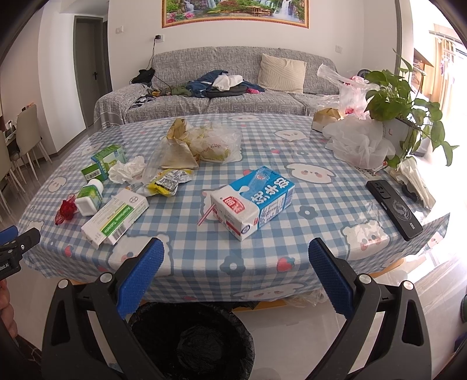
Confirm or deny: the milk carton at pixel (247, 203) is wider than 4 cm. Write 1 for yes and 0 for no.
1
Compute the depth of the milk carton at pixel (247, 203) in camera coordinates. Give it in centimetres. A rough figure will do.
About 23 cm.
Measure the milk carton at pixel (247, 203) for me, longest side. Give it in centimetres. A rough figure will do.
About 11 cm.
